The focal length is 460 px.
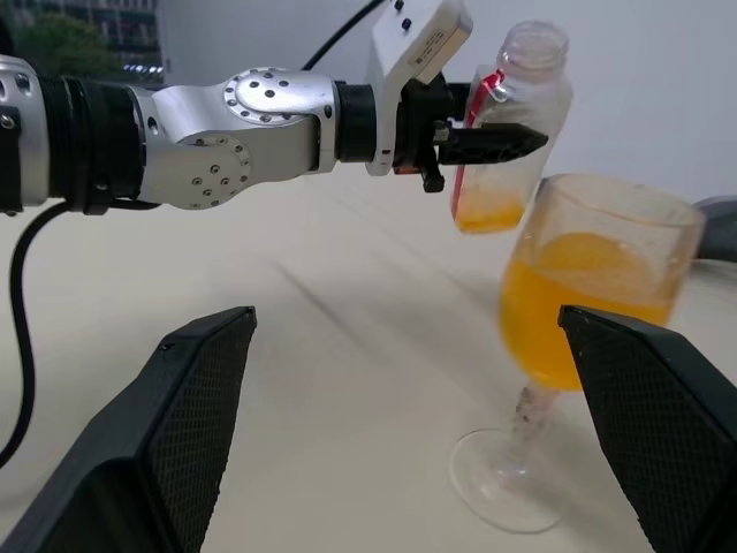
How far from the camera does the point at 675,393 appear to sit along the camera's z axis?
6.6 cm

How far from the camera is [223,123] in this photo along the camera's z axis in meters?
0.24

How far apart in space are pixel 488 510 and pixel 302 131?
23.5 cm

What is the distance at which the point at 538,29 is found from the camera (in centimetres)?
25.9

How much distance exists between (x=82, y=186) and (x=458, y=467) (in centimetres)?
25.2

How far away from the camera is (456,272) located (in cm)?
46.1

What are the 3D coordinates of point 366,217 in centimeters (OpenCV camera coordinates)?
(0.6, -7.5, 56.2)

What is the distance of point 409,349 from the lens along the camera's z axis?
35.0 cm

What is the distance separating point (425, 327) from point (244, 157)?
202 mm

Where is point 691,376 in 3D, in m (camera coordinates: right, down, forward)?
(0.049, 0.015, 0.067)

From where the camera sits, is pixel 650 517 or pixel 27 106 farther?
pixel 27 106

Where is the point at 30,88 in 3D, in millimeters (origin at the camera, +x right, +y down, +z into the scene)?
(-148, -85, 200)

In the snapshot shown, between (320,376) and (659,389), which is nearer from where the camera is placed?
(659,389)

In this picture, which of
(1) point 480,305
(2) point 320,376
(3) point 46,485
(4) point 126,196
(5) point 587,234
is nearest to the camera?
(3) point 46,485

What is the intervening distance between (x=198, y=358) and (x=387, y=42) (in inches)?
9.12

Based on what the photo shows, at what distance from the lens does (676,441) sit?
0.215 ft

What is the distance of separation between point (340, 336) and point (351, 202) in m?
0.28

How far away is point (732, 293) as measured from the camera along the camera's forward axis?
0.48 meters

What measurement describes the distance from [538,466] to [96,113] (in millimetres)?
306

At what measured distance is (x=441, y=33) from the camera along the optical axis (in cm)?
23.2

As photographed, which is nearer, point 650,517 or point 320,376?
point 650,517

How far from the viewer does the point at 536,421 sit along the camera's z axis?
0.804 ft

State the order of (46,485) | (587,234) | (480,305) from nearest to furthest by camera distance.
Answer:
(46,485) → (587,234) → (480,305)
